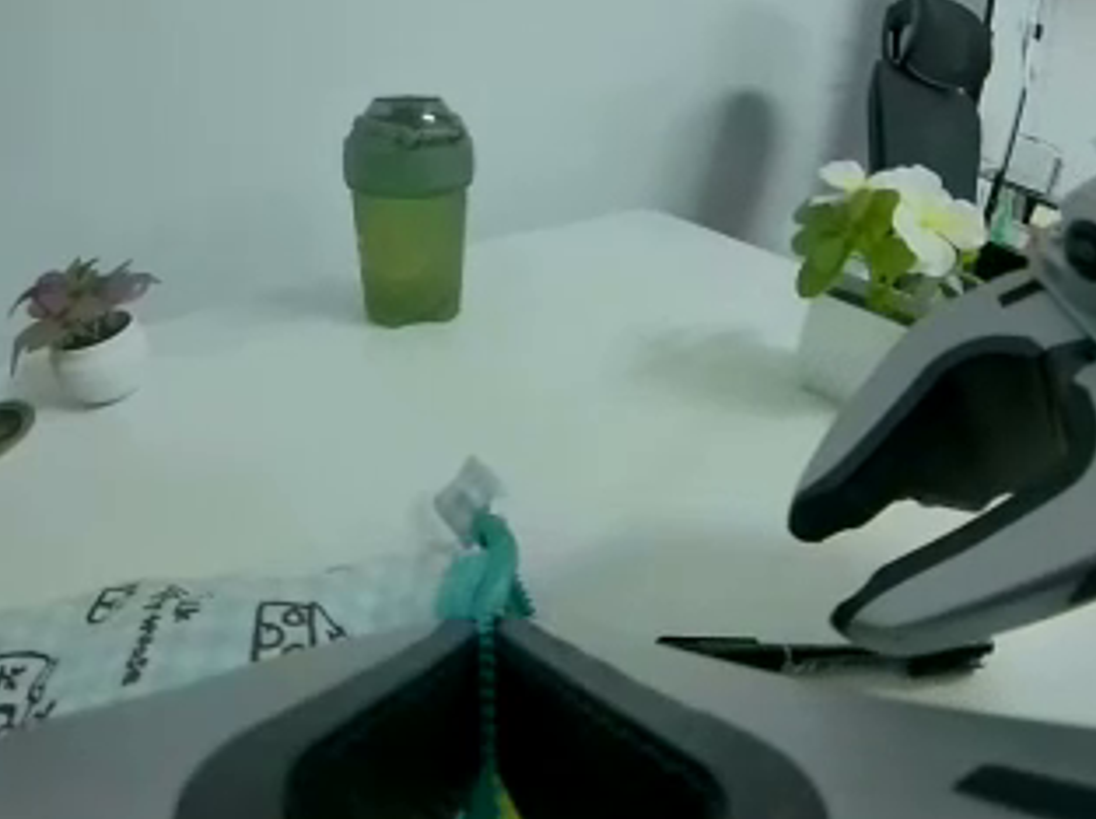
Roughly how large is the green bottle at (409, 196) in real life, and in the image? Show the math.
Physical size ≈ 15.4 cm
Endpoints: (409, 96), (409, 323)
Apparent size = 323 − 96 = 227 px
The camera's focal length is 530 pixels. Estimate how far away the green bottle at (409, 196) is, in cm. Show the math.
Distance from the camera = focal length × physical size / apparent size = 530 × 15.4 / 227 = 36.0 cm
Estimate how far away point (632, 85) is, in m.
0.661
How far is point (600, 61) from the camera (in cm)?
61.3
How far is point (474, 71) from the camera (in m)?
0.530
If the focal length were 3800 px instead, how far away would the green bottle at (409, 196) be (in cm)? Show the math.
Distance from the camera = focal length × physical size / apparent size = 3800 × 15.4 / 227 = 257.8 cm
